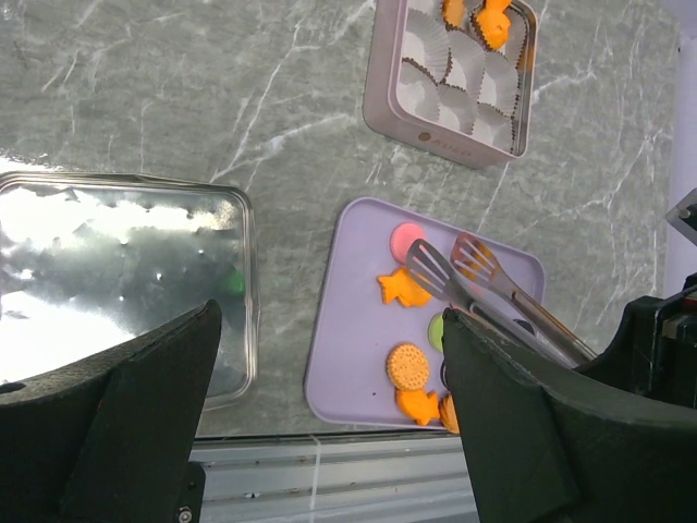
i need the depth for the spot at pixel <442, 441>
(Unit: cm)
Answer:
The spot at pixel <442, 441> lies at roughly 47.7 centimeters from the camera.
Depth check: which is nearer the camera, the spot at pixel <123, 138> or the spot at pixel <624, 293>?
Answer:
Out of the spot at pixel <123, 138> and the spot at pixel <624, 293>, closest to the camera is the spot at pixel <123, 138>.
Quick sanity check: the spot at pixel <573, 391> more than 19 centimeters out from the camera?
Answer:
No.
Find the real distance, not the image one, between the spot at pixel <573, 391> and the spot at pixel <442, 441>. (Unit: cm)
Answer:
The distance of the spot at pixel <573, 391> from the spot at pixel <442, 441> is about 44.2 centimeters.
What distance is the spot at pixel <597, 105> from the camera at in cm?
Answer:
In camera coordinates, the spot at pixel <597, 105> has a depth of 63.7 centimeters.
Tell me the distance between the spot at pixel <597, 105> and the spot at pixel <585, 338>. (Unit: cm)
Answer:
The real-world distance between the spot at pixel <597, 105> and the spot at pixel <585, 338> is approximately 35.0 centimeters.
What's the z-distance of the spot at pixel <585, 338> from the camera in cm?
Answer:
Relative to the camera, the spot at pixel <585, 338> sits at a depth of 61.3 centimeters.
